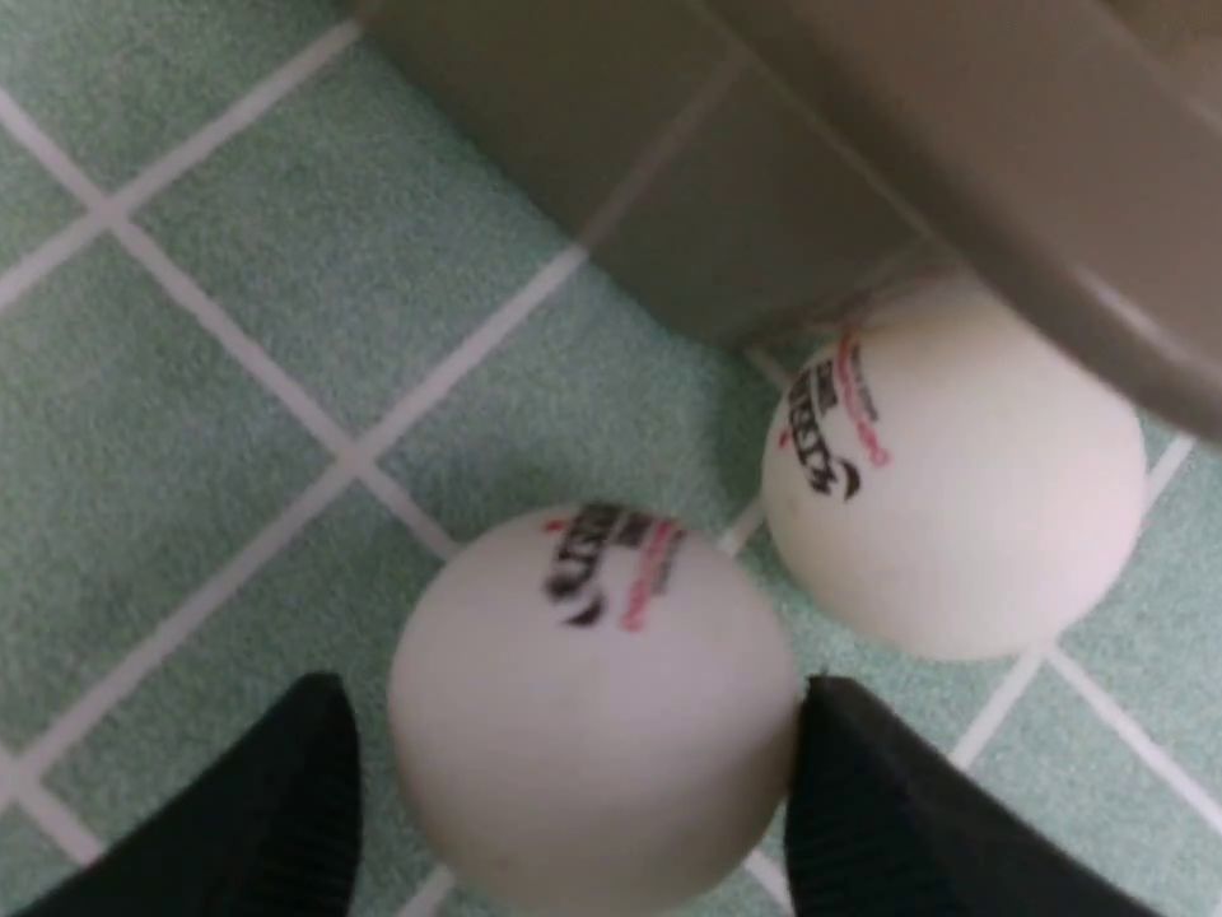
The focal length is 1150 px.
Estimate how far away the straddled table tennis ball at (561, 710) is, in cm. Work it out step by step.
Actual span ≈ 3.7 cm
Endpoints: (388, 710), (796, 710)
Span in the image = 796 - 388 = 408 px
Distance = focal length × actual span / span in the image = 1150 × 3.7 / 408 = 10.4 cm
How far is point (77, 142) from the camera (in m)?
0.137
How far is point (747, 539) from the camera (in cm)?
14.7
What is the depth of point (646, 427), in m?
0.147
